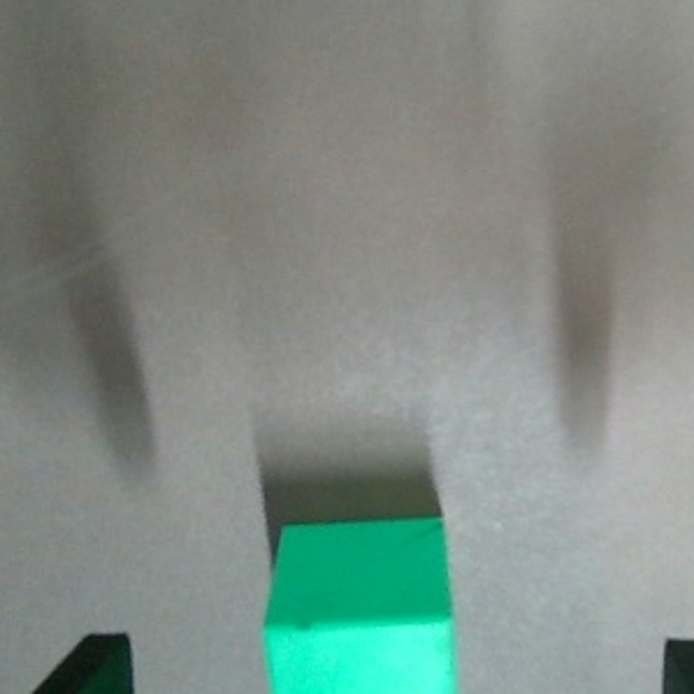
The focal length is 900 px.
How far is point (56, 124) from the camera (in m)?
0.163
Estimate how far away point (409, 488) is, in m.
0.191
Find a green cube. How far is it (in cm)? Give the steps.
Location: (360, 625)
Edges: (268, 651), (453, 641)
Apparent size = √((453 − 268)² + (651 − 641)²) = 185 px
Real size ≈ 3.2 cm
Distance from the camera = focal length × real size ÷ apparent size = 900 × 3.2 ÷ 185 = 15.6 cm
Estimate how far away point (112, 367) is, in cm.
17.8
